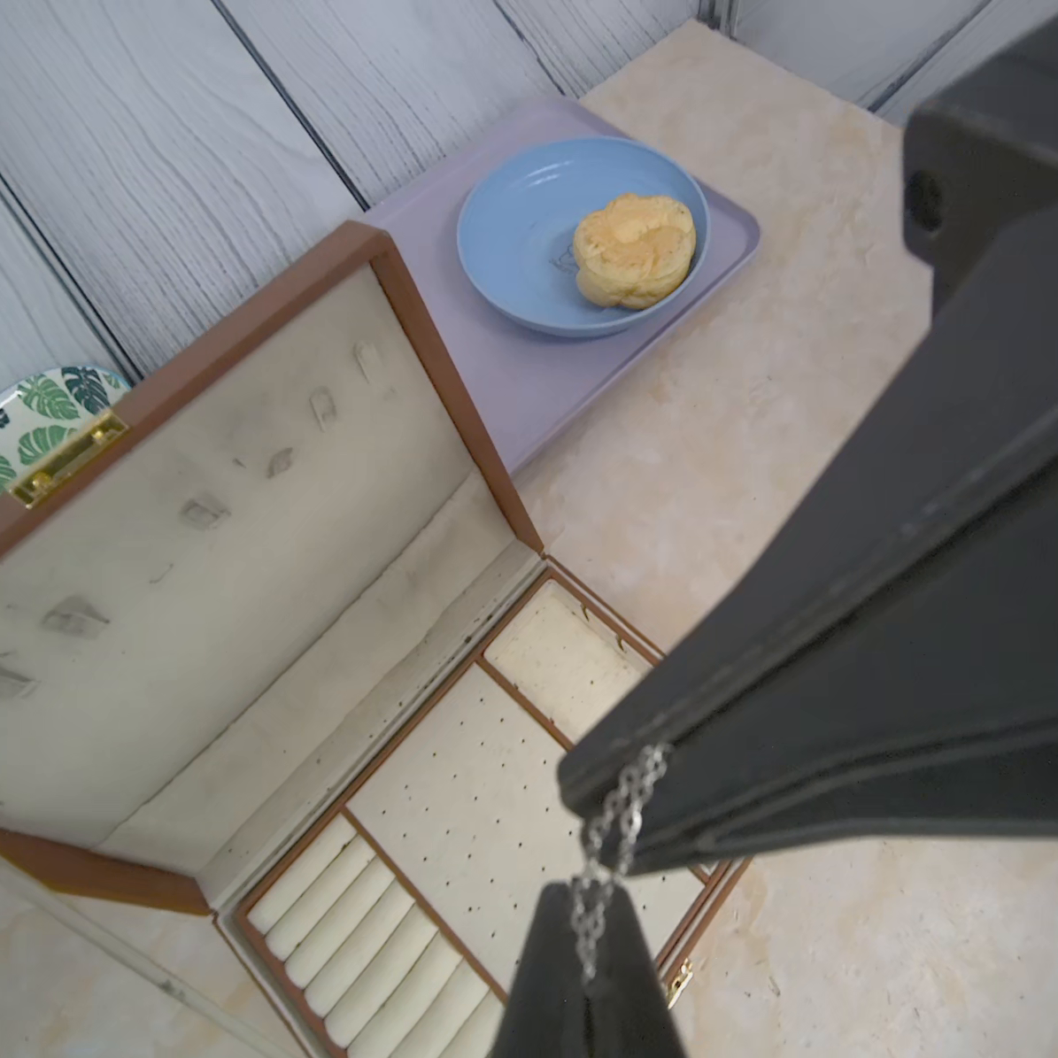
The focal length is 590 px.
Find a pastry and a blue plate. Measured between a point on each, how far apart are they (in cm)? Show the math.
Pastry: pixel (634, 248), depth ≈ 43.5 cm
Blue plate: pixel (523, 229), depth ≈ 50.2 cm
Difference in the image plane ≈ 9.8 cm
Depth difference = 50.2 − 43.5 = 6.7 cm
Total distance = √(difference in the image plane² + depth difference²) = √(9.8² + 6.7²) = 11.9 cm
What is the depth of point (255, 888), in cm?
26.8
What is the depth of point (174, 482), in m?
0.199
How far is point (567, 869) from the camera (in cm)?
26.5
